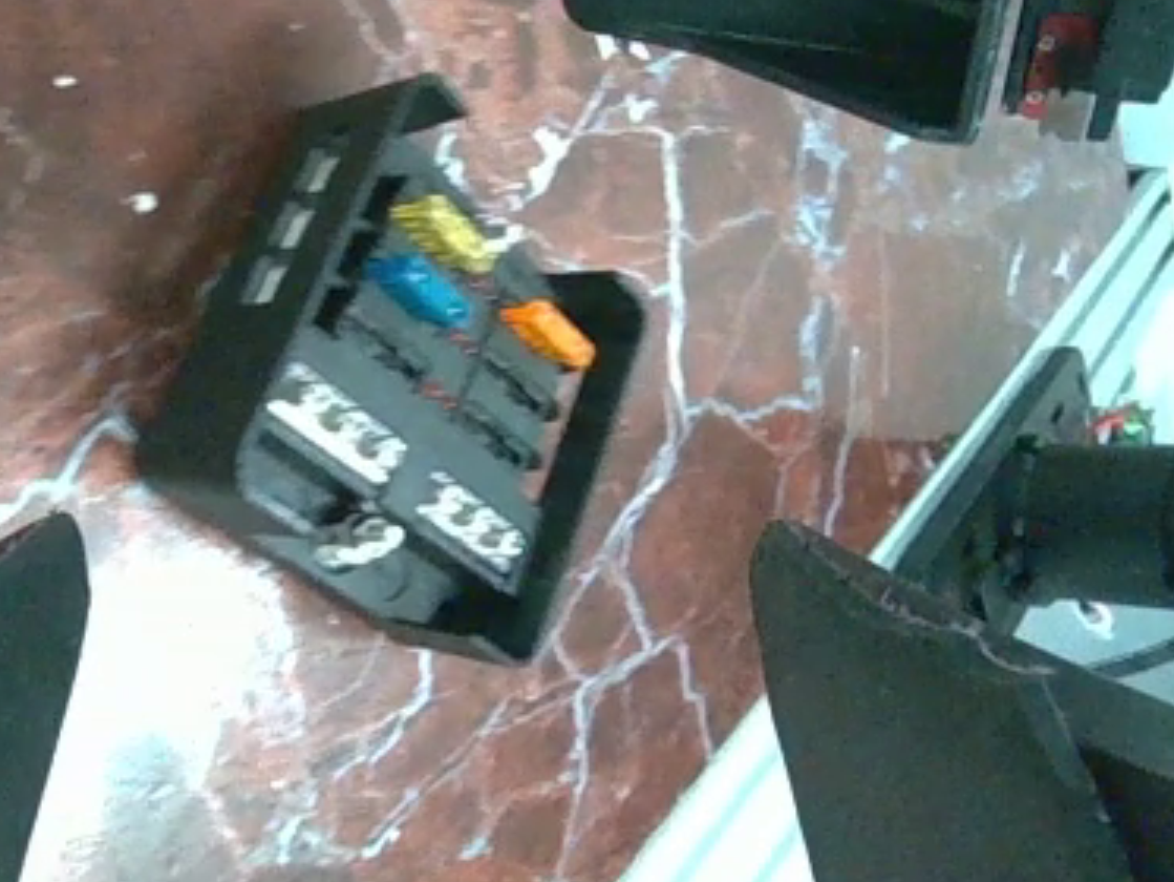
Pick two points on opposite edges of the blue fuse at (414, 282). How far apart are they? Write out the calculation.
Physical span ~ 2.0 cm
Opposite edges: (384, 256), (462, 323)
Span in pixels = sqrt((462 - 384)**2 + (323 - 256)**2) = 103 px
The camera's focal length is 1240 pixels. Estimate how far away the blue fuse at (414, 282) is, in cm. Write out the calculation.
Depth = focal length * physical span / span in pixels = 1240 * 2.0 / 103 = 24.1 cm
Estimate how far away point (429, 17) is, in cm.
27.2
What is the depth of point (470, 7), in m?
0.281
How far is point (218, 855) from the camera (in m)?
0.229
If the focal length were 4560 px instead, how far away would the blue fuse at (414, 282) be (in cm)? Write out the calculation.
Depth = focal length * physical span / span in pixels = 4560 * 2.0 / 103 = 88.5 cm
